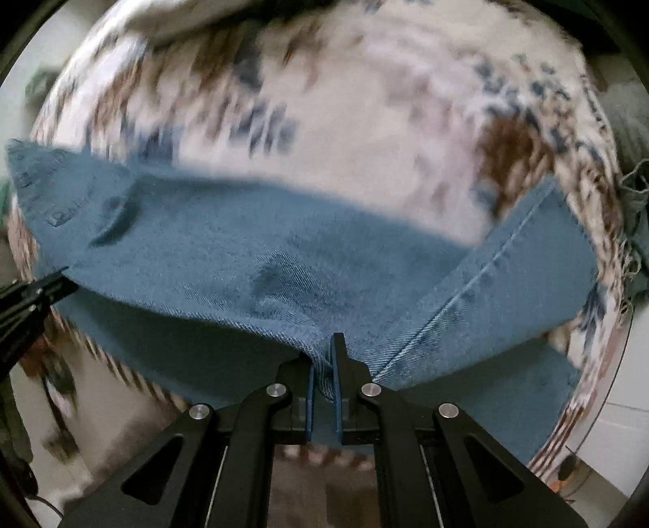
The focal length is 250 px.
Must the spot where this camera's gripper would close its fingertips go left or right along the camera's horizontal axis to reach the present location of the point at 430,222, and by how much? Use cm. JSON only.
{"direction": "right", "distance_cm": 8.5}

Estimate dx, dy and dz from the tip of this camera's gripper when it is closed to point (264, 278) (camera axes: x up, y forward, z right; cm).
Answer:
(3.5, 1.4, -3.5)

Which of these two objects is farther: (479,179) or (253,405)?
(479,179)

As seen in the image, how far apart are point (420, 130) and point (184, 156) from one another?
0.721ft

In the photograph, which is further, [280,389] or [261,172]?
[261,172]

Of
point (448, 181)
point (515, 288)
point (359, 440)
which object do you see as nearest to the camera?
point (359, 440)

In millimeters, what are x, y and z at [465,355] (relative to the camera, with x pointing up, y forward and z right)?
(-52, 137, 92)

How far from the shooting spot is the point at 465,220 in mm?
179

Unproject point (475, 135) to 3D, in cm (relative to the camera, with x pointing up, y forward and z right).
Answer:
(12.9, 17.0, 14.1)

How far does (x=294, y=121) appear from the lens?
0.602 feet

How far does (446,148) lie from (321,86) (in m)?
0.123

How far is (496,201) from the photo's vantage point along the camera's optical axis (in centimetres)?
17.5

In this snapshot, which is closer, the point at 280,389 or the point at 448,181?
the point at 280,389

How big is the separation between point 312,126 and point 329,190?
0.060 m

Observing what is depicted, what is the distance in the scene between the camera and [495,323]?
139mm

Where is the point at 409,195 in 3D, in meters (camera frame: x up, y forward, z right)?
(0.063, 0.181, 0.069)

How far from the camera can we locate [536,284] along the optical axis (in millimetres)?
141

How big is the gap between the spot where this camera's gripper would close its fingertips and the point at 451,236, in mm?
134

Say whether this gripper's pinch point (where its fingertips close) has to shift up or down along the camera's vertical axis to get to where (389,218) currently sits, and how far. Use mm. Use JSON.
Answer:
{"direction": "up", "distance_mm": 79}

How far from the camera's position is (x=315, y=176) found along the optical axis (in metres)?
0.187

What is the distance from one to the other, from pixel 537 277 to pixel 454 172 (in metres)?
0.111

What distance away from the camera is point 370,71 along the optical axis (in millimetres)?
172

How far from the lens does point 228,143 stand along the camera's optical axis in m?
0.192

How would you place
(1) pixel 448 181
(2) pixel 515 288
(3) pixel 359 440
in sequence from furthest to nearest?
1. (1) pixel 448 181
2. (2) pixel 515 288
3. (3) pixel 359 440

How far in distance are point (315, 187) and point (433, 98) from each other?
0.467ft

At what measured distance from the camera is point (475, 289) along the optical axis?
0.446 ft

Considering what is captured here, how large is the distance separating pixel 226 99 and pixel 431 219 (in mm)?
223
